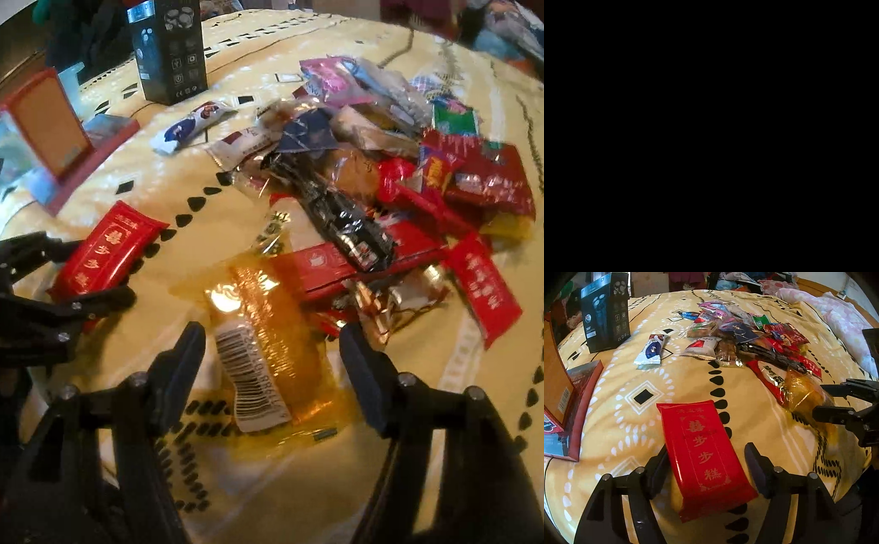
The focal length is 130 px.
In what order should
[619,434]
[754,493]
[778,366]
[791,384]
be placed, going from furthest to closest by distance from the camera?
[778,366]
[791,384]
[619,434]
[754,493]

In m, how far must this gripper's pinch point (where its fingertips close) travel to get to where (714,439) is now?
0.026

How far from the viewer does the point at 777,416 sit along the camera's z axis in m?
0.141

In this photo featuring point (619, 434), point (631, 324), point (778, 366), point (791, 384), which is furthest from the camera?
point (631, 324)

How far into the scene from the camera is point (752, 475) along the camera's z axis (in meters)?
0.098

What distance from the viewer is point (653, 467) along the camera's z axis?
0.248ft

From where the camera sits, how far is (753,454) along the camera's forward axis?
0.308ft

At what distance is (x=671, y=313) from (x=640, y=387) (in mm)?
348

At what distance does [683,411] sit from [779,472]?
0.095m

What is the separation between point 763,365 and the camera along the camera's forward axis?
0.176m

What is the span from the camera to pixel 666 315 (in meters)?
0.302

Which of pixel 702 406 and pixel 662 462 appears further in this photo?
pixel 702 406

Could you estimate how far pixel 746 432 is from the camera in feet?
0.419

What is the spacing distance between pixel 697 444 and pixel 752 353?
16.0 centimetres

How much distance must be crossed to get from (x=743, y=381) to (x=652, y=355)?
140 millimetres

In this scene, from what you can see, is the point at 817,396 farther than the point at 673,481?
Yes

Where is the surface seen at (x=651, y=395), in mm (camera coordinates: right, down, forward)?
(-70, -18, 140)

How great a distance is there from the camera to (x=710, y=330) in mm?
203

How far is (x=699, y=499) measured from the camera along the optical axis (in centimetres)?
7.3

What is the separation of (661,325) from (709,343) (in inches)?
6.84

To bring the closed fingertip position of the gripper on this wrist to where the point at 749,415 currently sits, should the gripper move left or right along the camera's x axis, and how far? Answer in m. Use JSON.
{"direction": "right", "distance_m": 0.044}

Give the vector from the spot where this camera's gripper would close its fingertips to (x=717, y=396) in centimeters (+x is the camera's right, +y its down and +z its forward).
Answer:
(0.8, -5.2, 2.1)

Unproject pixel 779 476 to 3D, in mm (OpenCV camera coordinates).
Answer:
(43, 41, 65)

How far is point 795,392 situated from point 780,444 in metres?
0.067

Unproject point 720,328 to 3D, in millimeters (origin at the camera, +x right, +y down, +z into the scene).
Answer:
(17, -153, 202)

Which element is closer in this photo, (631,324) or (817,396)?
(817,396)

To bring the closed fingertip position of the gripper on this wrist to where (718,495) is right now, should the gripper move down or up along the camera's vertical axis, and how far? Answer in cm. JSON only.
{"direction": "down", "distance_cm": 2.5}
